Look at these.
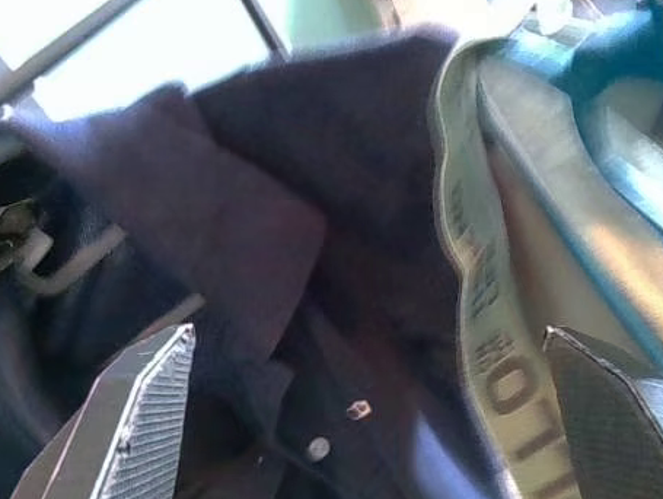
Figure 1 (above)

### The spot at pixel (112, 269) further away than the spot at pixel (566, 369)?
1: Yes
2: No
1

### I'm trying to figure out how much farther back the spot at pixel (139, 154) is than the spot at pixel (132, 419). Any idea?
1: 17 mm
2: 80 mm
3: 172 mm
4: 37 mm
3

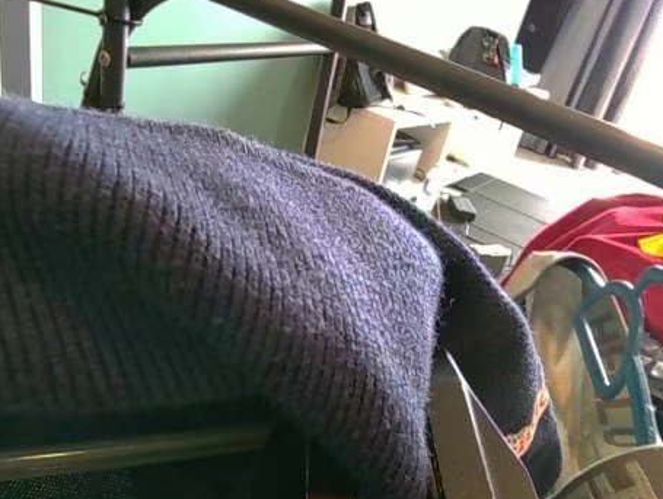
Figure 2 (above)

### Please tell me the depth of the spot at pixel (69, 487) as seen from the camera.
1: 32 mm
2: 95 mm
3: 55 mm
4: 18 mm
2

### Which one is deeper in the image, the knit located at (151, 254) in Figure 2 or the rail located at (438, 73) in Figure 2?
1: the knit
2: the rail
2

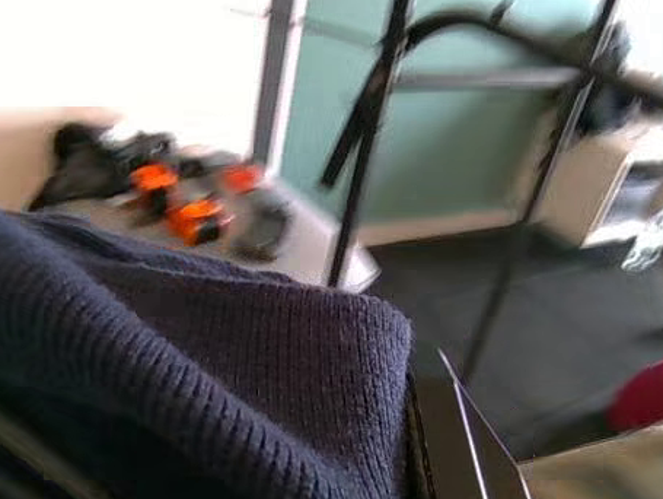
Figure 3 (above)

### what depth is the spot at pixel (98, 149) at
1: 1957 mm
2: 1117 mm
2

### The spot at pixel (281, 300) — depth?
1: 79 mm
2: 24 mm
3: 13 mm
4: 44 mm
1

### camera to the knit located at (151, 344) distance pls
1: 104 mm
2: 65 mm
2

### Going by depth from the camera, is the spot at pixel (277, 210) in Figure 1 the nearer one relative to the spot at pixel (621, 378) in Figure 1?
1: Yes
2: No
2

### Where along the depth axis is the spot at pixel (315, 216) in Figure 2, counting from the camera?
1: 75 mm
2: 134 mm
1

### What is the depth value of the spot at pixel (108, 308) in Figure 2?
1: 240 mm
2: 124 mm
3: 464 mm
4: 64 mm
4

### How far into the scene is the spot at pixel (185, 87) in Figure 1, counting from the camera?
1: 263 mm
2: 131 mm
1

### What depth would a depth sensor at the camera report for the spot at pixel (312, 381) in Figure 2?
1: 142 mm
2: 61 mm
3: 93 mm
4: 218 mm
2

